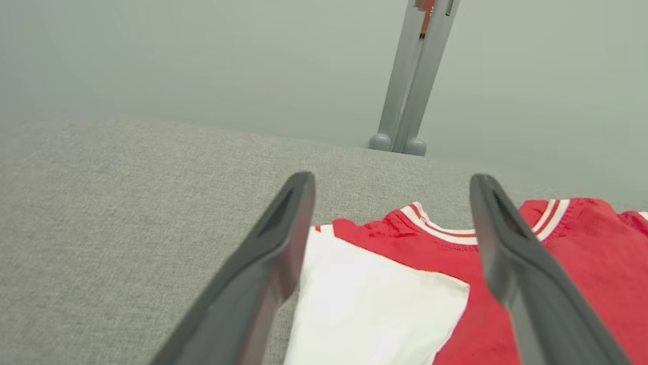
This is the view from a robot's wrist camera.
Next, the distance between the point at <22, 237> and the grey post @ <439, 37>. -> 58.5 cm.
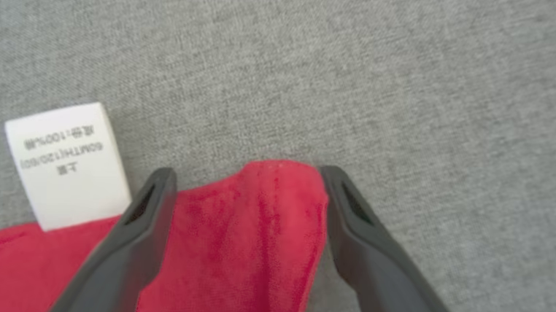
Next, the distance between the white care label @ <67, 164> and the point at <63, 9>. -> 6.2 cm.
